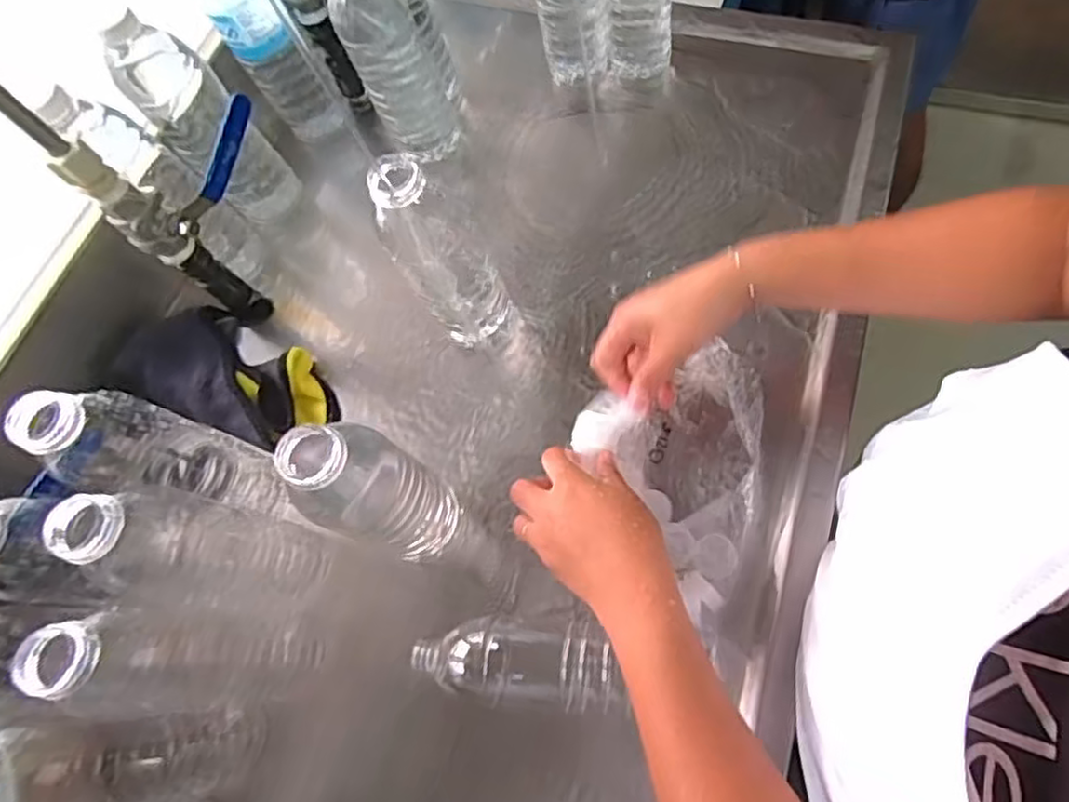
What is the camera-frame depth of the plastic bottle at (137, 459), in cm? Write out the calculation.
Edge pixels: (3, 430), (275, 469)
Real size across the line of sight ~ 18.8 cm
Apparent size = sqrt((275 - 3)**2 + (469 - 430)**2) = 275 px
Focal length ~ 680 px
Distance = focal length * real size / apparent size = 680 * 18.8 / 275 = 46.5 cm
